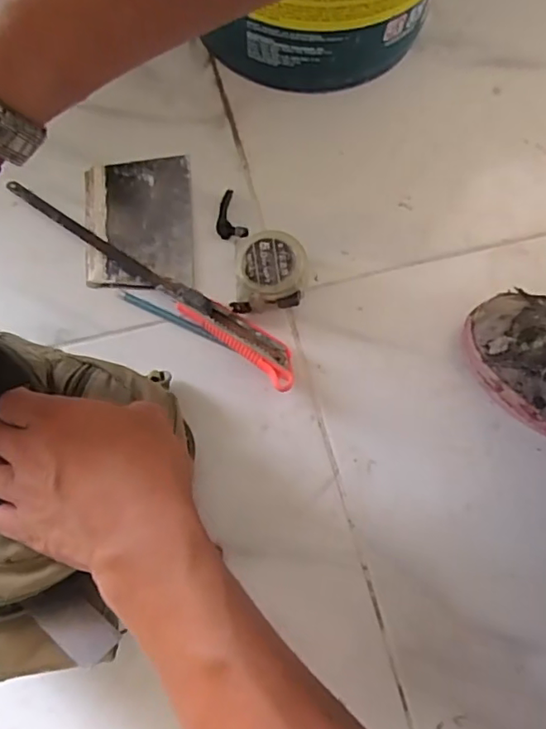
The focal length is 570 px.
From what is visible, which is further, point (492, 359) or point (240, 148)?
point (240, 148)

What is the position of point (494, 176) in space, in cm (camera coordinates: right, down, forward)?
(21.3, -18.0, 55.0)

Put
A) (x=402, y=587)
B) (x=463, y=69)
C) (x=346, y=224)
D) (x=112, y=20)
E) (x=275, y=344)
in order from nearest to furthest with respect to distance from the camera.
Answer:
(x=112, y=20) < (x=402, y=587) < (x=275, y=344) < (x=346, y=224) < (x=463, y=69)

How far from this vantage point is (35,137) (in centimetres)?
24.2

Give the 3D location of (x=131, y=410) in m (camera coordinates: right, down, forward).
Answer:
(-0.077, 0.025, 0.310)

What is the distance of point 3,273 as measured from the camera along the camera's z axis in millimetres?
496

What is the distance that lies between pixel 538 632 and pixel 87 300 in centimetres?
45.1

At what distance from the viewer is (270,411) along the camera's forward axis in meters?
0.476

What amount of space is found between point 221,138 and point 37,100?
0.350 m

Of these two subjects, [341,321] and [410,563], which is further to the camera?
[341,321]

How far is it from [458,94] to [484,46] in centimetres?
6.4

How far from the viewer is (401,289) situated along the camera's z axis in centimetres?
51.8

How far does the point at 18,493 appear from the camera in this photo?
30.6 cm

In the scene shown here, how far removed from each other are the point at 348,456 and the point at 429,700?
183 millimetres

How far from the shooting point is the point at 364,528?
451 millimetres

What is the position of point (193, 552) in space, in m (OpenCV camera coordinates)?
(-0.035, 0.083, 0.251)

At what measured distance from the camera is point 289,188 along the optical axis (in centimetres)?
54.8

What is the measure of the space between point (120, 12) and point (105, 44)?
1.4 centimetres

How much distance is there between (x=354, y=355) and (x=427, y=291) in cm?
9.3

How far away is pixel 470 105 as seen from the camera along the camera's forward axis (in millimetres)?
578

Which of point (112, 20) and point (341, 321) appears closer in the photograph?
point (112, 20)

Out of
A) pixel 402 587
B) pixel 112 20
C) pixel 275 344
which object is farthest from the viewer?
pixel 275 344

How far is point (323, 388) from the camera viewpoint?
0.485m
